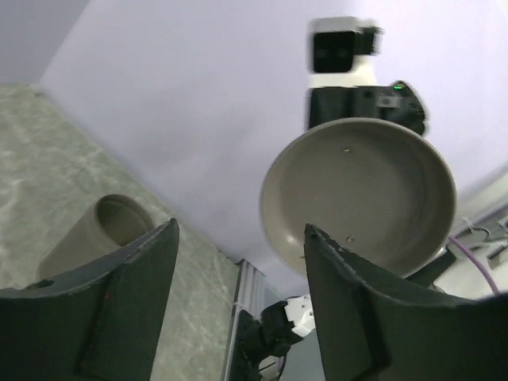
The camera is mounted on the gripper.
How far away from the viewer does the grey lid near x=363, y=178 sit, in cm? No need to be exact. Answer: 19 centimetres
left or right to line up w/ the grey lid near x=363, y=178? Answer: right
